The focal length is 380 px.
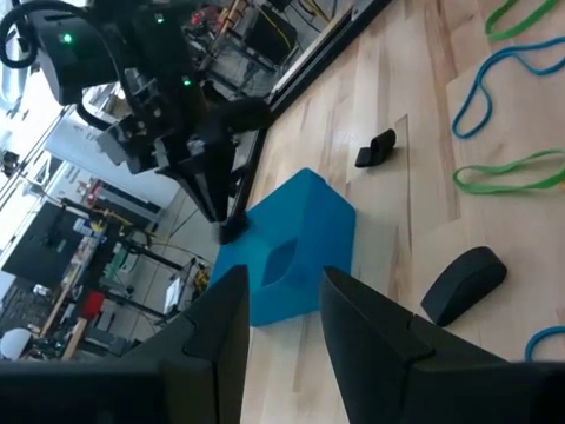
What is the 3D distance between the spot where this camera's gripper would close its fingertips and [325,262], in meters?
0.23

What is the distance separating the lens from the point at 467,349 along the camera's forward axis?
64mm

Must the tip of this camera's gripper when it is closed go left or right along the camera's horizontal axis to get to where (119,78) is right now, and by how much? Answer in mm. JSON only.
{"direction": "left", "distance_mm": 144}

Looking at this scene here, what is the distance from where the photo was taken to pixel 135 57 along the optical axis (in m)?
0.34

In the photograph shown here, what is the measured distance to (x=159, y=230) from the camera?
4470mm

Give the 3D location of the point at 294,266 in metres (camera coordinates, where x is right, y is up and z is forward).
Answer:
(0.009, -0.045, 0.314)

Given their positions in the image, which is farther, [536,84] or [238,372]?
[536,84]

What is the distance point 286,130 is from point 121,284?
3835 millimetres

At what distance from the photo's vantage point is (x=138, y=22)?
33.6 centimetres

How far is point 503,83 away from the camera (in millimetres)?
311

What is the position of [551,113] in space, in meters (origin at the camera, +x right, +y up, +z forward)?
(0.174, 0.064, 0.263)

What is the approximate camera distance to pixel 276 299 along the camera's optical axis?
0.36 m

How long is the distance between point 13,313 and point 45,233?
79.7cm

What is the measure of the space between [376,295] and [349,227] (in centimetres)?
29.4

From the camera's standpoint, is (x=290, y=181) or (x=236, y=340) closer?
(x=236, y=340)

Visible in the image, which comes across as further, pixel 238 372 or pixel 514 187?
pixel 514 187

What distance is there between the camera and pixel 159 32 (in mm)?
344

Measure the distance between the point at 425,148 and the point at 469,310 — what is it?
16.0 centimetres

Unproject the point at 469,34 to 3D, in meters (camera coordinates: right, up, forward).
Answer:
(0.177, 0.169, 0.379)

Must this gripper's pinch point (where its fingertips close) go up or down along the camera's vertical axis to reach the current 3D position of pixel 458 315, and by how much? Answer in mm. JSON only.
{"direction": "down", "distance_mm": 44}

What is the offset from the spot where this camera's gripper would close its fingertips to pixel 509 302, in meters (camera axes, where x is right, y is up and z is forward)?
(0.127, -0.031, 0.116)

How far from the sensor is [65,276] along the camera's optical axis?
2850 millimetres

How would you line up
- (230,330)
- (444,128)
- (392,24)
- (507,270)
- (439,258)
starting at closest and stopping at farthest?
(230,330) → (507,270) → (439,258) → (444,128) → (392,24)

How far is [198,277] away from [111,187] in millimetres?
1694

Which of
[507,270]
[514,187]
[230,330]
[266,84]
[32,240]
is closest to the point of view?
[230,330]

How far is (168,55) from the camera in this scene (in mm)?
346

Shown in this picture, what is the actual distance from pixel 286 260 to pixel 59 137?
4201 mm
